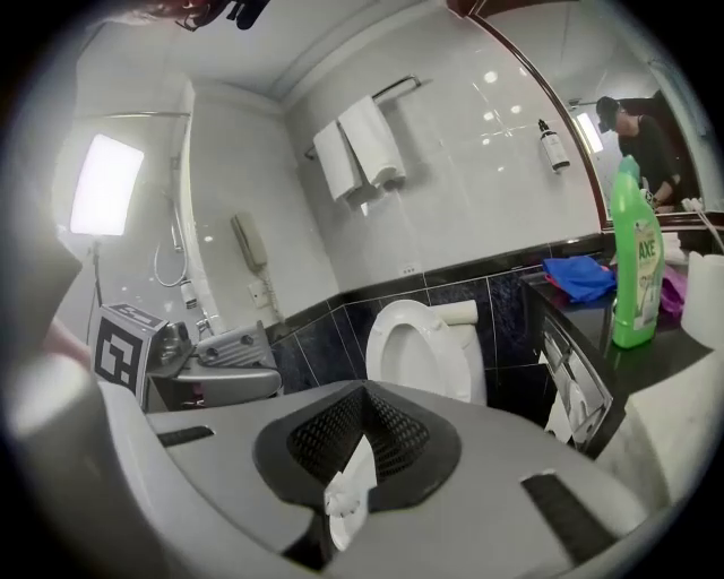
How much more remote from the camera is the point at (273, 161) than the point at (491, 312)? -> 5.0 inches.
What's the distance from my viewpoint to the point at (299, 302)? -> 27.8 inches.
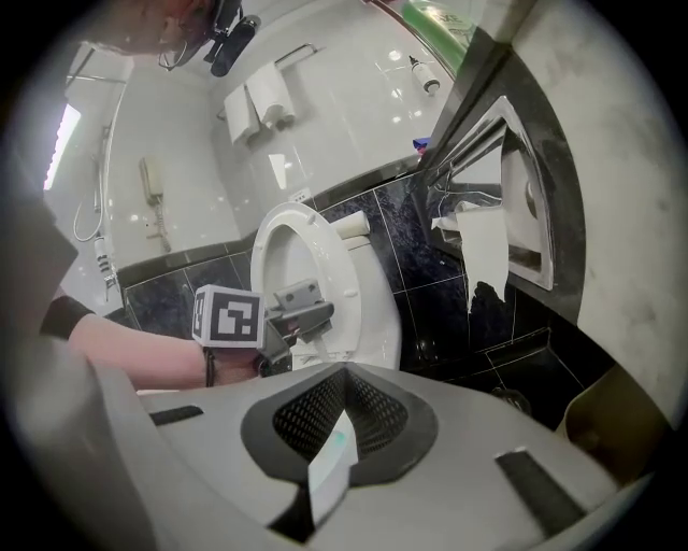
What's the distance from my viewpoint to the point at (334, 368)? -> 3.9 inches.
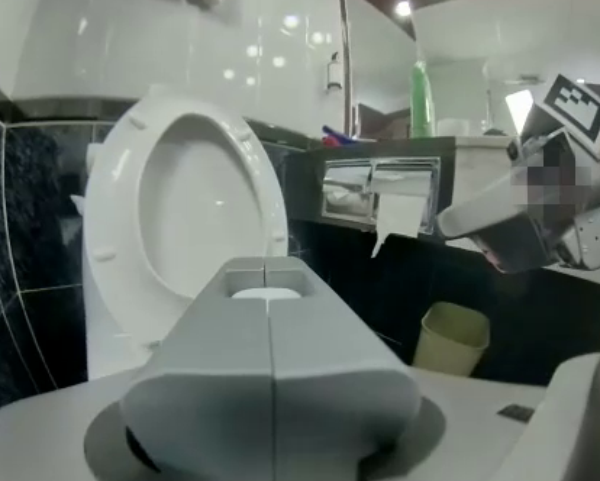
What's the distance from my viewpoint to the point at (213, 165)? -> 15.0 inches.
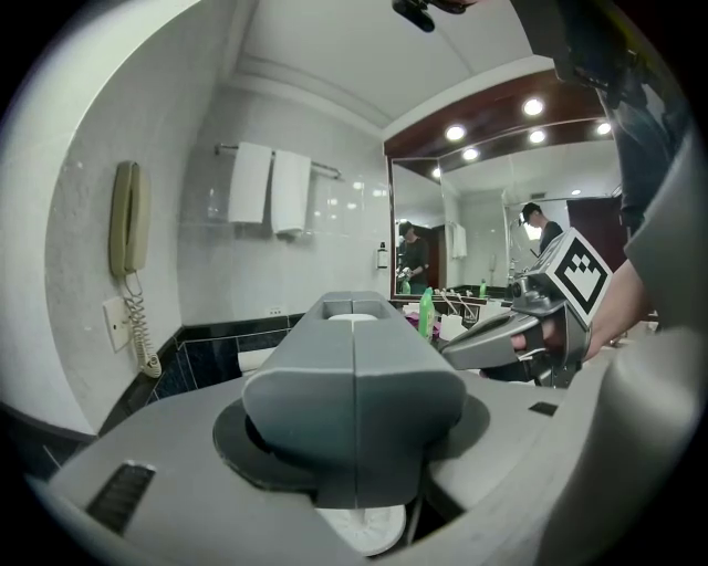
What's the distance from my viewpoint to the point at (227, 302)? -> 23.3 inches.
